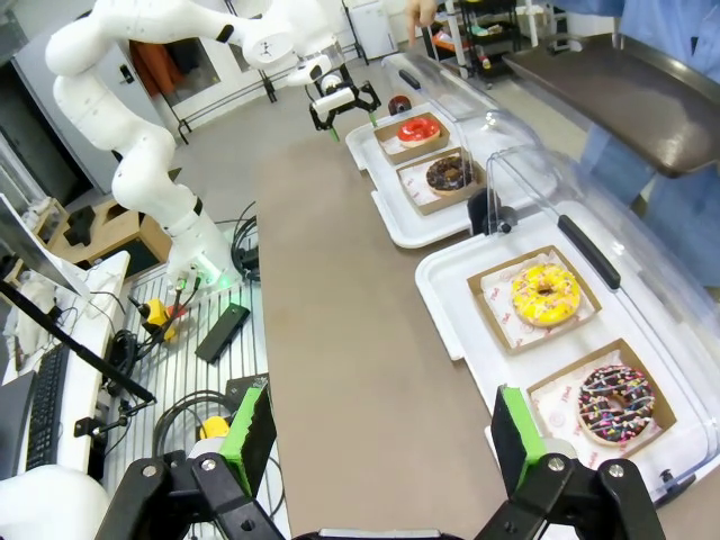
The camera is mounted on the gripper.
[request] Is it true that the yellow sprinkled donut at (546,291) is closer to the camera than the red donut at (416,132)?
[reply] yes
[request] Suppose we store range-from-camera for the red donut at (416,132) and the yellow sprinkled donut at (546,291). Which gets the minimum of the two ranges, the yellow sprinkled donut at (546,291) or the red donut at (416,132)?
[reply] the yellow sprinkled donut
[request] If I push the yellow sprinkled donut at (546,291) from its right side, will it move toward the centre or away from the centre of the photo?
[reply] toward the centre
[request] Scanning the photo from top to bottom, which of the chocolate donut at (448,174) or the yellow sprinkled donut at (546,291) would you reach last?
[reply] the yellow sprinkled donut
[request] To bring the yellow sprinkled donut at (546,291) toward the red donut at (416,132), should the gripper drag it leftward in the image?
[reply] yes
